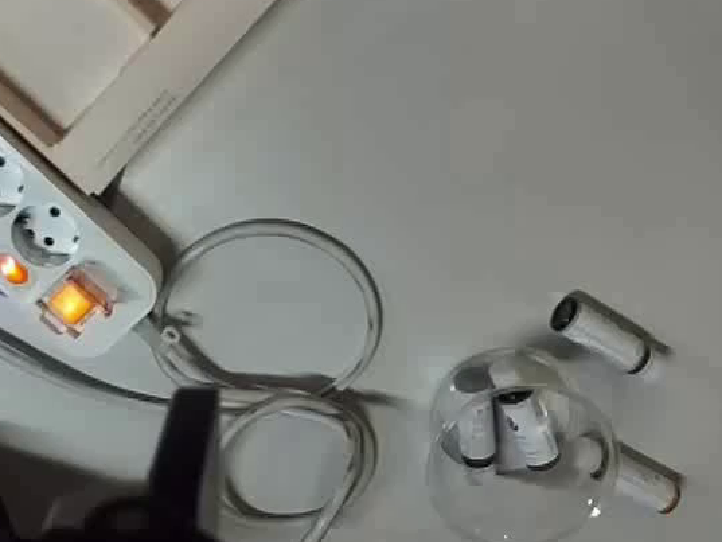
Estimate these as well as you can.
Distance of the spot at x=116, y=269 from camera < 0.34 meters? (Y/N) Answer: N
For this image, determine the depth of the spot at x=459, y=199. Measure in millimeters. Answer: The camera is 618 millimeters from the spot at x=459, y=199.
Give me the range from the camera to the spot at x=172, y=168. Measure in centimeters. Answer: Close to 59.6 centimeters.
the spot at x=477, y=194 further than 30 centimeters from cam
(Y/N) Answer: Y
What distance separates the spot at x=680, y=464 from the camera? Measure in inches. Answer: The depth is 27.5 inches.
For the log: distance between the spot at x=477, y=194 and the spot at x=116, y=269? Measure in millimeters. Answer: 225 millimeters or so.
